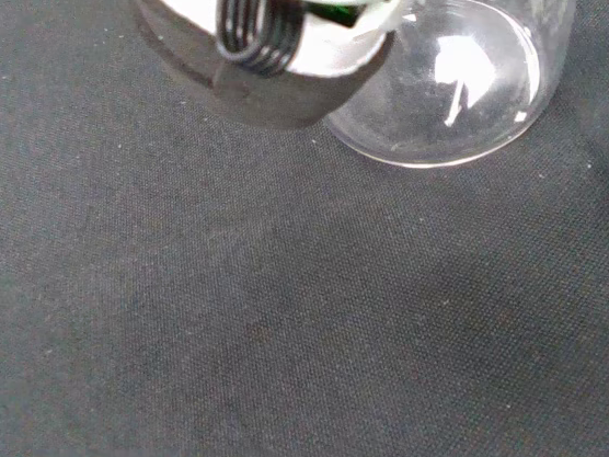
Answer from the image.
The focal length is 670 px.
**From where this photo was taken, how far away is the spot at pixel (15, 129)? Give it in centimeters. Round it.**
~19 centimeters.

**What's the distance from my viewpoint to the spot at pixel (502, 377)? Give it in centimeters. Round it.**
~13 centimeters.

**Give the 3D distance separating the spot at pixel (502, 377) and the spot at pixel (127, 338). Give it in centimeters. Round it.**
~8 centimeters.

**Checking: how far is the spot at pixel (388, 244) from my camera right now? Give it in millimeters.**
~149 millimeters.

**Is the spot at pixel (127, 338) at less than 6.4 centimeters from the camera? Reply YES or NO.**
NO.

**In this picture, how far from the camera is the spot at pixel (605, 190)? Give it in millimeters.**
~146 millimeters.

